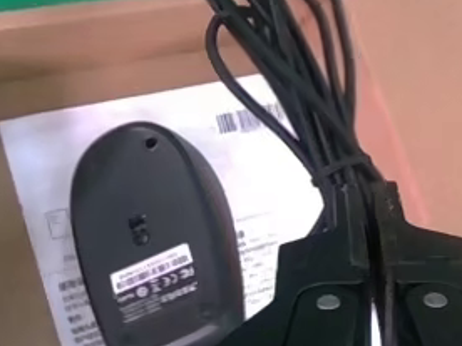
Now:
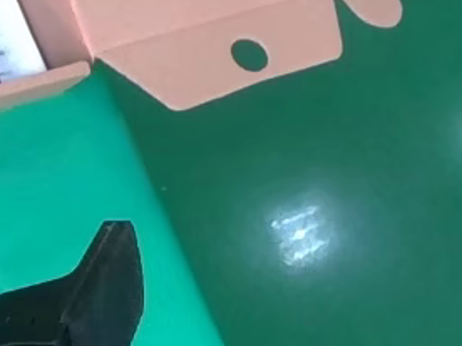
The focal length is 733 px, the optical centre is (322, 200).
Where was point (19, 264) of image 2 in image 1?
out of view
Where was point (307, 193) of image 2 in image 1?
out of view
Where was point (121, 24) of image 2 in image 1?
out of view
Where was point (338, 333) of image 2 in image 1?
out of view
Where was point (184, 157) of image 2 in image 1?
out of view
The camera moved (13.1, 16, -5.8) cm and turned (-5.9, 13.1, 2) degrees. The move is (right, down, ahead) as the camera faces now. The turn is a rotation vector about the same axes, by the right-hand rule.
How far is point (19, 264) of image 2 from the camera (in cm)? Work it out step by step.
In image 1: out of view, so can't triangulate
Depth ~ 40.1 cm
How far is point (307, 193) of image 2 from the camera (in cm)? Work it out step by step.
In image 1: out of view, so can't triangulate
Depth ~ 54.1 cm
